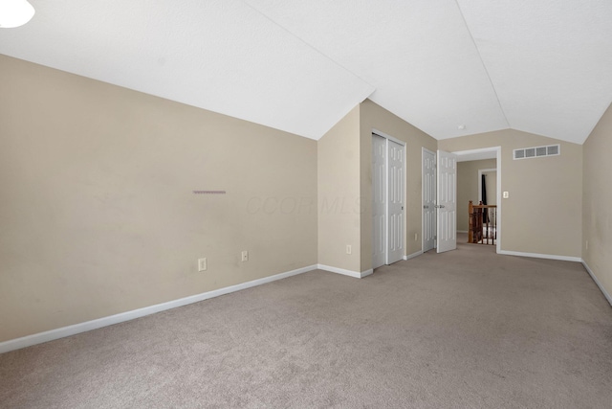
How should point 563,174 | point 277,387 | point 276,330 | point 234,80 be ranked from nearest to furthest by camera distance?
point 277,387 < point 276,330 < point 234,80 < point 563,174

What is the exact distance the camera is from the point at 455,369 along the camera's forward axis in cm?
167

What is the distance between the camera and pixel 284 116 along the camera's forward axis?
3449mm

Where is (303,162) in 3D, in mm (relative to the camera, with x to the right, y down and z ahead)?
(-34, -604, 3965)

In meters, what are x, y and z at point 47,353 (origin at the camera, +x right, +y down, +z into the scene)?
(-1.75, 1.01, 1.87)

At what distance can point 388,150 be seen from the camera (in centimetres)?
438

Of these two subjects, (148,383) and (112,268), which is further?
(112,268)

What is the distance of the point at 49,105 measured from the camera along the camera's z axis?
2055 millimetres

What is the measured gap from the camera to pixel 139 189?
2.47 meters

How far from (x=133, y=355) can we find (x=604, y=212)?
463 cm

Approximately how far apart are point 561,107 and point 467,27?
201 centimetres

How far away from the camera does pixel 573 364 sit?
67.4 inches

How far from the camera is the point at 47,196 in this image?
2043 mm

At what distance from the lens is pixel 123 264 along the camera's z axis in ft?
7.81

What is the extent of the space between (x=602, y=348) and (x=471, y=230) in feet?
18.4

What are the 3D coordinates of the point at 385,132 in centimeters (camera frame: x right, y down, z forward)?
(124, -111, 429)

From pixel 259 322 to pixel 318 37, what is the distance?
2.57 meters

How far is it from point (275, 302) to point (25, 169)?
227cm

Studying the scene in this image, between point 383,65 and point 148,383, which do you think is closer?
point 148,383

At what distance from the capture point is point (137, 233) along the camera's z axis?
2.46m

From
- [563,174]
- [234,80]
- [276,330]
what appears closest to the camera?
[276,330]

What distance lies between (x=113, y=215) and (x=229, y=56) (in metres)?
1.69
